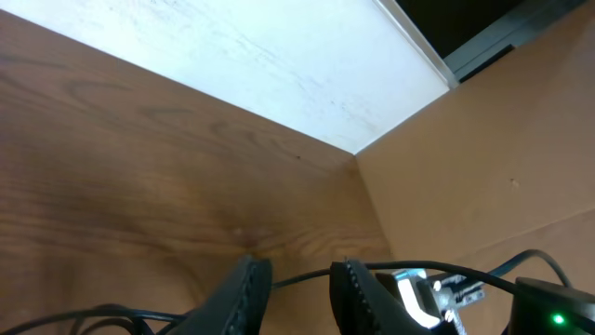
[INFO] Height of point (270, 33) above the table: 7.5in.
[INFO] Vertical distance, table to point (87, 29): 1.1in.
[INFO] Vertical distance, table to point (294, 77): 5.4in.
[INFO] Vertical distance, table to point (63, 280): 0.0in.
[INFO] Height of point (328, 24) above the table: 10.6in.
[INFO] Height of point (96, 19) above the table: 2.0in.
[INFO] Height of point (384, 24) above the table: 13.4in.
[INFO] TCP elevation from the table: 13.1in.
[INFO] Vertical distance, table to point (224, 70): 2.8in.
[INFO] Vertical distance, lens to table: 15.7in.
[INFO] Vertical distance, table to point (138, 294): 0.0in.
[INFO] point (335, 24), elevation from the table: 11.0in.
